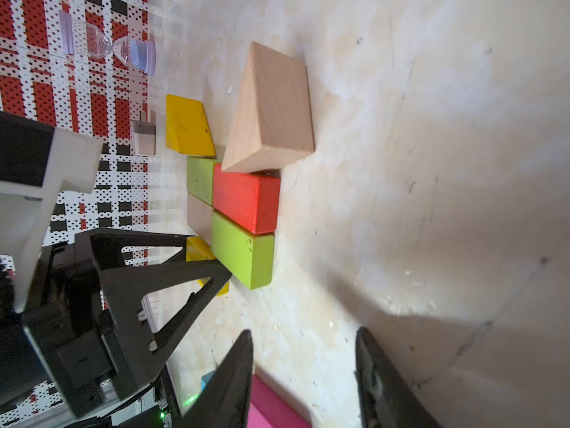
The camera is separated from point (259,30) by 14 centimeters.
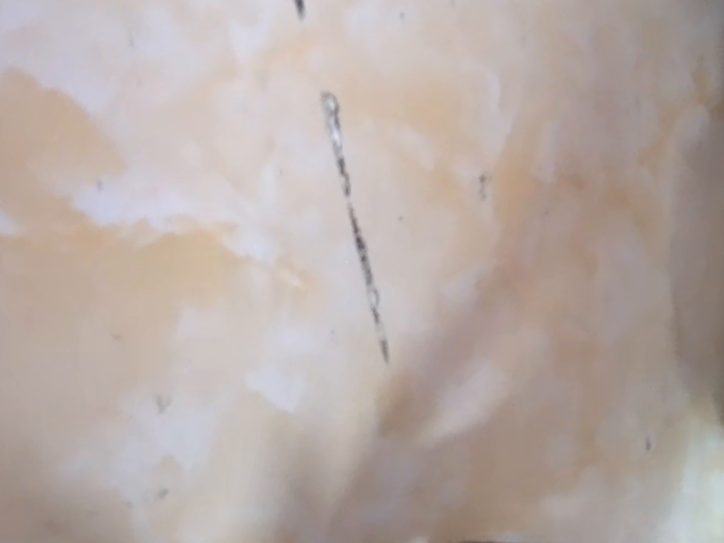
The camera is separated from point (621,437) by 17 centimeters.
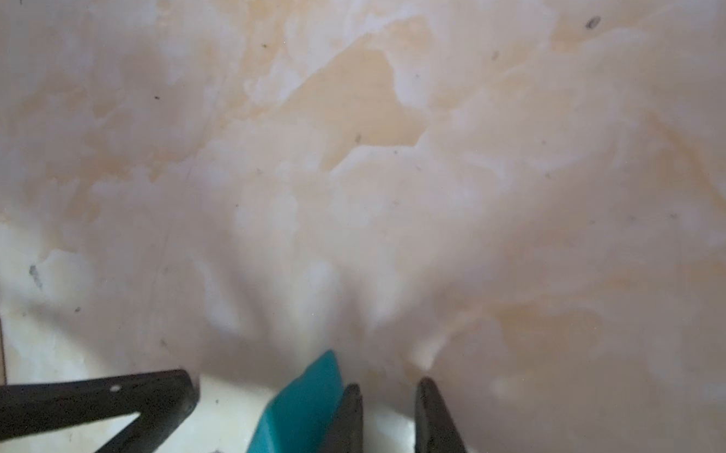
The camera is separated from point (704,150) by 7 centimeters.
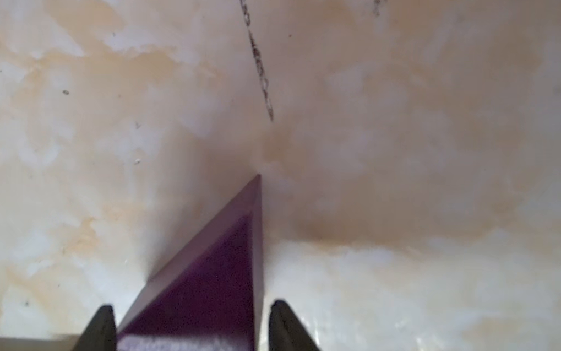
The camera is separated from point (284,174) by 12 centimeters.
